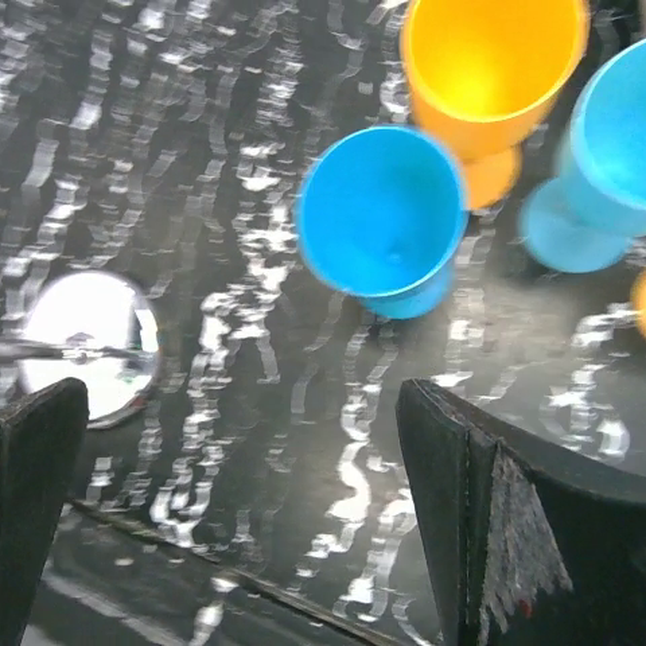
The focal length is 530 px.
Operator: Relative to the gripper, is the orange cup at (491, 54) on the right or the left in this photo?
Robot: Right
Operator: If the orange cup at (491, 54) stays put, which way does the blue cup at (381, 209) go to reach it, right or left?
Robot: Right
